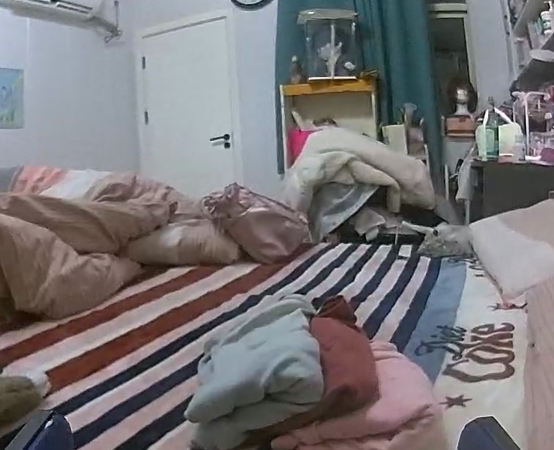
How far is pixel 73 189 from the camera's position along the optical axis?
132.3 cm

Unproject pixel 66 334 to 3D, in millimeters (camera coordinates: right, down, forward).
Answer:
(-402, 201, 797)

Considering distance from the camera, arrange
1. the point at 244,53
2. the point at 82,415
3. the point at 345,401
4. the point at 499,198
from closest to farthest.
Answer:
the point at 345,401, the point at 82,415, the point at 499,198, the point at 244,53

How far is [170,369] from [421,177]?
5.625 ft

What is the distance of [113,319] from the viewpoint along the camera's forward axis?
2.914 ft

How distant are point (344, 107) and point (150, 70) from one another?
1.800 meters

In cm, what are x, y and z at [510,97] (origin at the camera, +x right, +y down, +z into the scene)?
(158.4, -91.0, 278.2)

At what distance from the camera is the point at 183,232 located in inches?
51.88

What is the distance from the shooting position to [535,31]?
6.512ft

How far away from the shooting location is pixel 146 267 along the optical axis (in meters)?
1.316

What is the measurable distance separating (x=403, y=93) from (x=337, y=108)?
0.466 m

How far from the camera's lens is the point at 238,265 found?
1.305 metres

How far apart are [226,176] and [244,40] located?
1107 millimetres

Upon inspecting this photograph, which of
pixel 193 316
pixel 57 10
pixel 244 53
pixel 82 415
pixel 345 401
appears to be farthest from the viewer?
pixel 244 53

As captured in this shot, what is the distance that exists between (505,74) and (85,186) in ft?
9.045

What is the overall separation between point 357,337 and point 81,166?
3220mm

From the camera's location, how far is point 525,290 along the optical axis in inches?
32.77

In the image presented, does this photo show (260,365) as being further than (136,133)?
No

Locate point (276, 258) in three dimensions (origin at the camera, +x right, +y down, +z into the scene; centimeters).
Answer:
(-0.2, 9.6, 131.9)

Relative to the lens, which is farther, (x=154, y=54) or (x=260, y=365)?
(x=154, y=54)

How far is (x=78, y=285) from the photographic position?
3.025 ft

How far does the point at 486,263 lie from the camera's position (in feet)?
3.573

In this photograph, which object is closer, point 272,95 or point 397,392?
point 397,392
